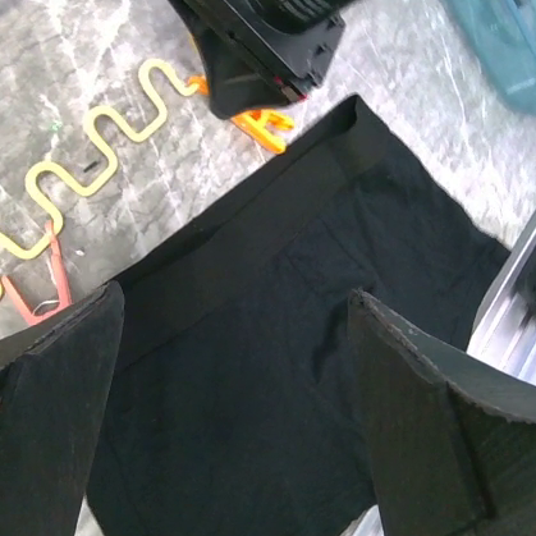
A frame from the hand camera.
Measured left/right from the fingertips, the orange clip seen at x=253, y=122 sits 0.003 metres to the right.
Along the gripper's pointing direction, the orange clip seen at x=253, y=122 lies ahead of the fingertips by 0.198 metres.
